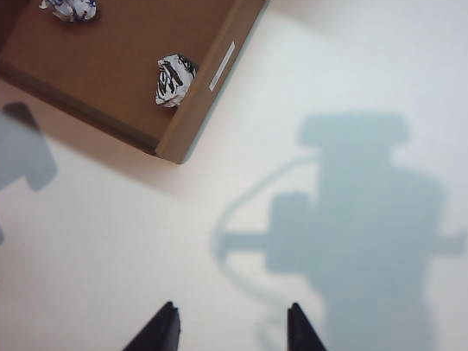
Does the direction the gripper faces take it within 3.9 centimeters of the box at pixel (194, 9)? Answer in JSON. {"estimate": false}
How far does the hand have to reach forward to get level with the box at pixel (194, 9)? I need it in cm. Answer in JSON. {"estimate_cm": 31.3}
